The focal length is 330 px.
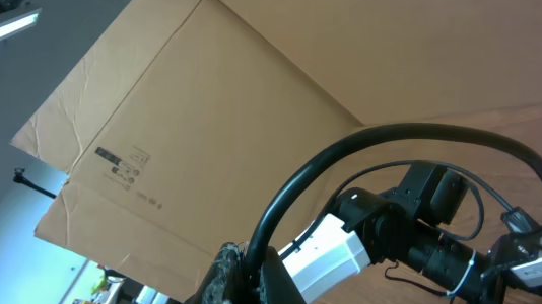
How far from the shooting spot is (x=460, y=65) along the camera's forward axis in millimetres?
683

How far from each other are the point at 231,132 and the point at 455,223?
2.038ft

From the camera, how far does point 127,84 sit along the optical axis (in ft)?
2.85

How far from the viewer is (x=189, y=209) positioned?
93.6 centimetres

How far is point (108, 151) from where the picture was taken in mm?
836

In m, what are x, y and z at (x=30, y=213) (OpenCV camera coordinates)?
(-2.049, 0.524, 2.715)

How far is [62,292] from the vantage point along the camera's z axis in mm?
2836

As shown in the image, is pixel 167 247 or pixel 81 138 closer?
pixel 81 138

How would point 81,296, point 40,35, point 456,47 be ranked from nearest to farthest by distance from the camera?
point 456,47 < point 40,35 < point 81,296

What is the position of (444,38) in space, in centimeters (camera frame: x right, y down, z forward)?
(33.4, -22.1, 63.9)

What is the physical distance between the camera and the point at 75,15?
9.418 ft

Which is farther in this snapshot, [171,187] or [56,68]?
[56,68]

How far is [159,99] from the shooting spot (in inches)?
35.68

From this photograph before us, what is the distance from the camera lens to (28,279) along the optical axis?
2.72 meters

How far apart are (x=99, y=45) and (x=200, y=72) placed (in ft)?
0.91

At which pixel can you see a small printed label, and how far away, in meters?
[123,161], 0.854 meters

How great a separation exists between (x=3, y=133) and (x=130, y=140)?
2.56 metres

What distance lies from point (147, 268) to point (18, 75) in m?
2.73
